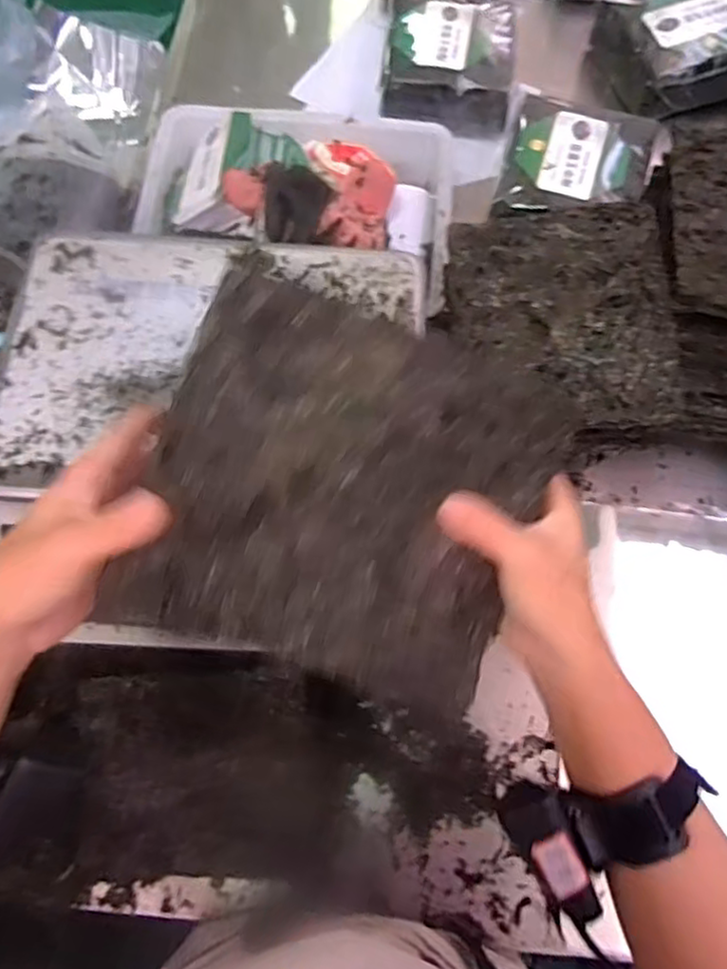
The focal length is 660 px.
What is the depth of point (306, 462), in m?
0.326
